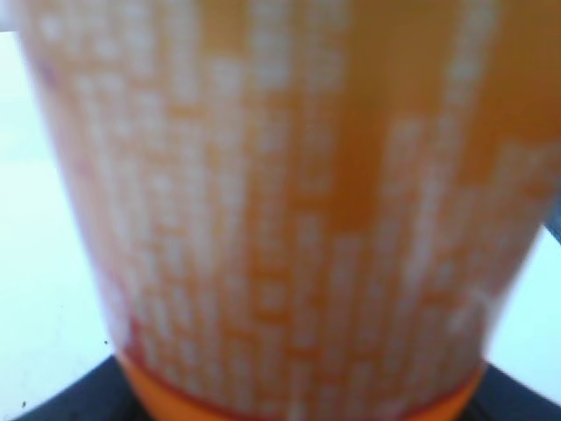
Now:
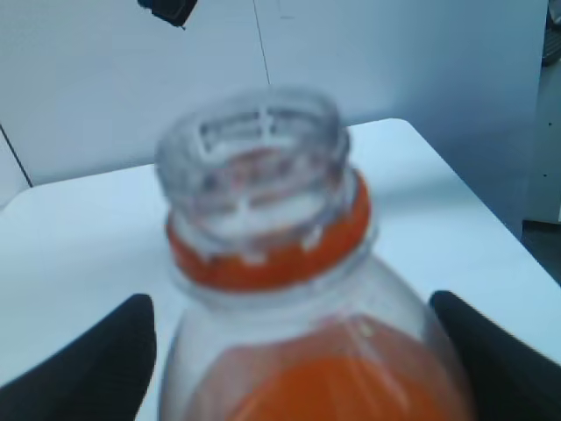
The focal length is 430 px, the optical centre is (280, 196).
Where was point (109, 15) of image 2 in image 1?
out of view
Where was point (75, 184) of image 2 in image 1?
out of view
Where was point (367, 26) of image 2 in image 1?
out of view
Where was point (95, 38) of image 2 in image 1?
out of view
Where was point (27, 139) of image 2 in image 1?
out of view
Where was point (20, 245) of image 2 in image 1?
out of view
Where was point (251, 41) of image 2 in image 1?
out of view
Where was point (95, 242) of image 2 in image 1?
out of view
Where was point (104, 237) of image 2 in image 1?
out of view
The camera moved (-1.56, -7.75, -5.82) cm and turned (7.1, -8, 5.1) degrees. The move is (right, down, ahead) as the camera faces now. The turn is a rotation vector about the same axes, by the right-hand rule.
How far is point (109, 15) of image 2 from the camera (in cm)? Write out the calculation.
Match in image 1: out of view, so can't triangulate
Depth by eye ≈ 51.9 cm
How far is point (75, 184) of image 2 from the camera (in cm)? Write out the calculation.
Match in image 1: out of view, so can't triangulate
Depth by eye ≈ 60.0 cm
